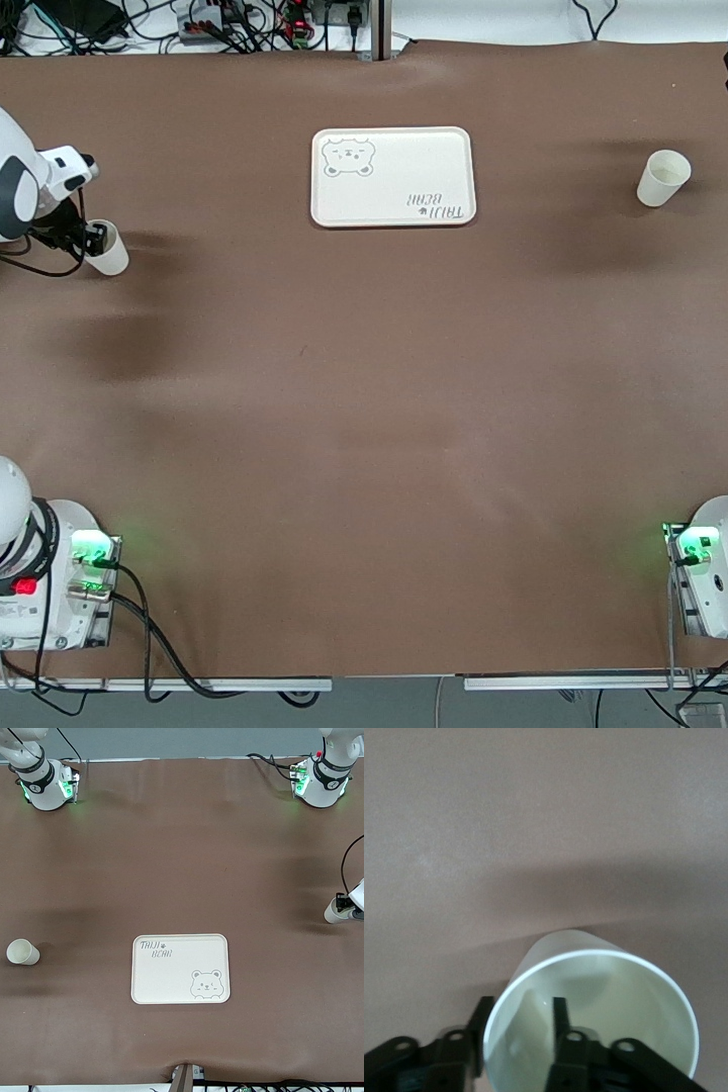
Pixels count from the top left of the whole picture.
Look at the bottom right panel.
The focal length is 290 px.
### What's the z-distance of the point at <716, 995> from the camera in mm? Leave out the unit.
189

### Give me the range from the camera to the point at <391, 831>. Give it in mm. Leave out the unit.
170

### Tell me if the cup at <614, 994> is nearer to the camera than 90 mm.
No.

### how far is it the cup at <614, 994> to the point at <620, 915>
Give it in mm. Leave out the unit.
48

